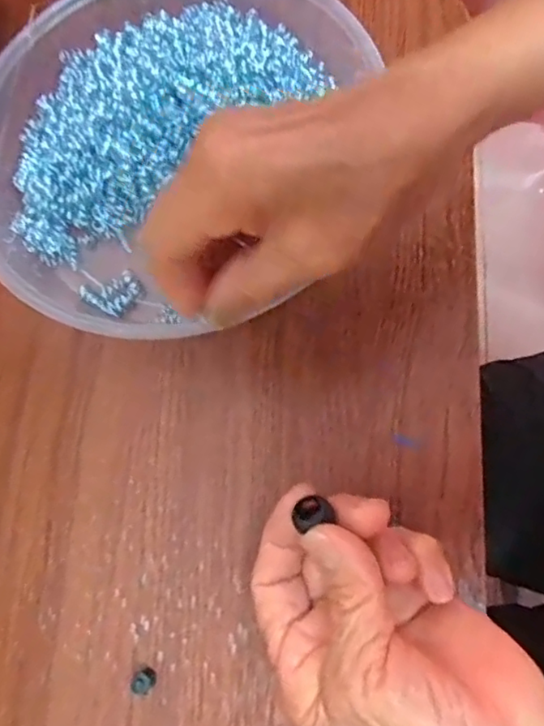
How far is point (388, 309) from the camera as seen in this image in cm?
30.0

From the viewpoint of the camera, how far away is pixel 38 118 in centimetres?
35.5

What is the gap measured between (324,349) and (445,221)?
0.097 m

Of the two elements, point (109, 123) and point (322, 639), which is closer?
point (322, 639)

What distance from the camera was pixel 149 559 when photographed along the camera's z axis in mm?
300

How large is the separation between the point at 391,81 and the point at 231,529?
213 millimetres

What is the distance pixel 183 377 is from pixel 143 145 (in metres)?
0.129

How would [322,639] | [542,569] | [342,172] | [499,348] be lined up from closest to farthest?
[342,172] → [322,639] → [542,569] → [499,348]

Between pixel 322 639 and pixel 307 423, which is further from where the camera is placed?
pixel 307 423

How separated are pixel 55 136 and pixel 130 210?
0.062 m

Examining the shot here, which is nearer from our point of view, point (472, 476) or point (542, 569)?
point (472, 476)

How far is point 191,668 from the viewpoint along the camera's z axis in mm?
280

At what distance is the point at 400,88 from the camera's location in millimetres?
192

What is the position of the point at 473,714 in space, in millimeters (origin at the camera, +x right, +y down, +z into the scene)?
(65, 112, 195)

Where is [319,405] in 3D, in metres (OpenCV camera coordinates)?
(0.024, 0.022, 0.303)

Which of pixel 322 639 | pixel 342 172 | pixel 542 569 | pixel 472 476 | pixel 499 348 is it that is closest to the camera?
pixel 342 172

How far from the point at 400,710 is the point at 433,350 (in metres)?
0.158

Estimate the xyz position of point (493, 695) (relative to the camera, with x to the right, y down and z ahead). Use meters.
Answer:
(0.074, 0.111, 0.203)

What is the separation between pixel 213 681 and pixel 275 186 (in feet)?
0.725

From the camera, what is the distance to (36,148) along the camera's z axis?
0.345 m

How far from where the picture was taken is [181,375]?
1.048 ft

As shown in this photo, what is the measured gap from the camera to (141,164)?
0.325 metres

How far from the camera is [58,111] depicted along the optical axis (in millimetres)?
345
